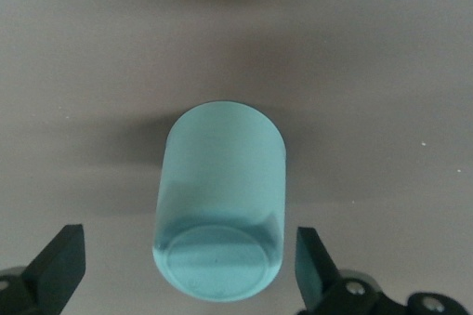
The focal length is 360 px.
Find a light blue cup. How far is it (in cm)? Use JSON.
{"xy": [218, 242], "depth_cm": 14.7}
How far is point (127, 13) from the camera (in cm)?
19.2
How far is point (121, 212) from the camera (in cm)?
25.1
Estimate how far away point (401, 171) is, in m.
0.225
